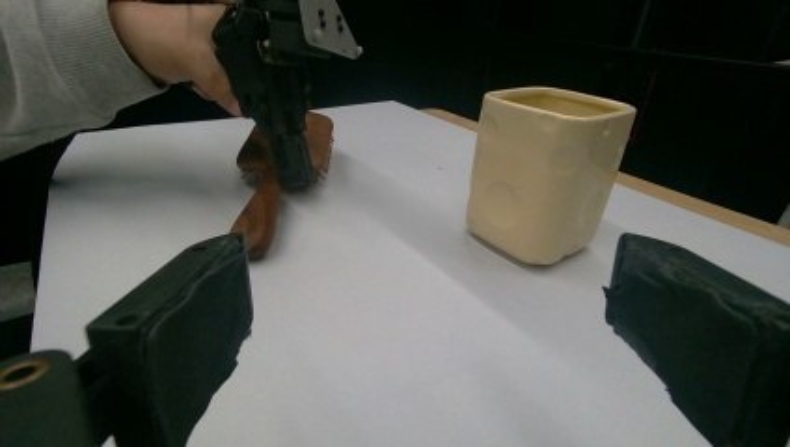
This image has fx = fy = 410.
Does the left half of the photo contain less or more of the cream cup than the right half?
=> Less.
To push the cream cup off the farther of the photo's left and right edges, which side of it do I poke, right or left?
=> Right.
